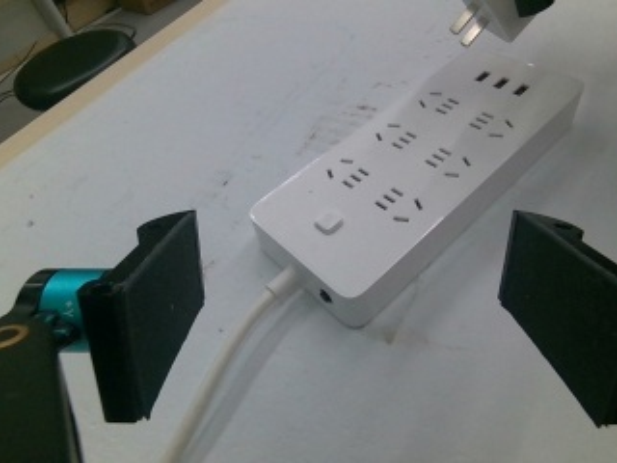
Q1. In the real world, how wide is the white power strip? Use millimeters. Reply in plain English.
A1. Just about 91 mm.

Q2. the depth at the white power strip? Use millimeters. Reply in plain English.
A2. Close to 235 mm.

